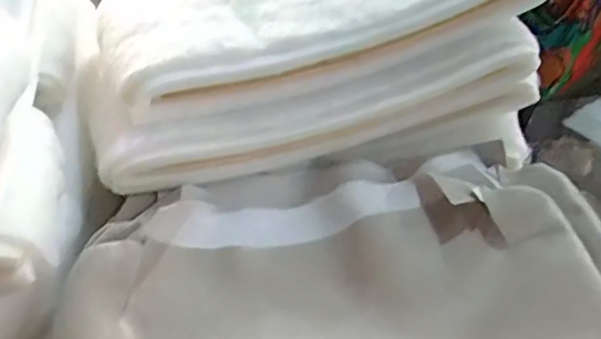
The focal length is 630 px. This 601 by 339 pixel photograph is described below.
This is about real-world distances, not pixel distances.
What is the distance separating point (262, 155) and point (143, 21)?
0.584 ft

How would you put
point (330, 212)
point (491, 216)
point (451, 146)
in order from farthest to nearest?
point (451, 146) > point (330, 212) > point (491, 216)

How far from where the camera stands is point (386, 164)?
707 millimetres

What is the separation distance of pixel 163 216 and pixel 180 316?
9.1 cm

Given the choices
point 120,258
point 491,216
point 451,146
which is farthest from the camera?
point 451,146

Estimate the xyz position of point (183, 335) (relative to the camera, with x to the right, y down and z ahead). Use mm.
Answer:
(-97, 136, 529)

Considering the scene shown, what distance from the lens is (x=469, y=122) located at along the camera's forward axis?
719mm

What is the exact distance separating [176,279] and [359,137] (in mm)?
240

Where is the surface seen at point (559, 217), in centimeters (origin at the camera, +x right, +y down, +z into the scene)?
(22.7, 4.2, 56.0)

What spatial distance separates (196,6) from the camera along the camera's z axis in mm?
639

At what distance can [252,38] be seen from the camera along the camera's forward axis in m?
0.616

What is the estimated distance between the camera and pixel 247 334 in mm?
538

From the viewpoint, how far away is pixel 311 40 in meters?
0.624

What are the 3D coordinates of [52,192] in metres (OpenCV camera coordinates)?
(-0.210, 0.019, 0.538)

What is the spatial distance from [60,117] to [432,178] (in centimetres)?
36.8

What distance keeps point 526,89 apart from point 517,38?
2.49 inches

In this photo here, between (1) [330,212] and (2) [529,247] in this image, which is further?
(1) [330,212]

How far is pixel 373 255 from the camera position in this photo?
0.584 meters

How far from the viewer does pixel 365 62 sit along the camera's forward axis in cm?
63.7

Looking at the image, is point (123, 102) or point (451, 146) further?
point (451, 146)

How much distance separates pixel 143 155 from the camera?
1.939ft

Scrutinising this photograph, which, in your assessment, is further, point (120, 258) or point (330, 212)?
point (330, 212)

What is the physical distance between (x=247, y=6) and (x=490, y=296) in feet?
1.195
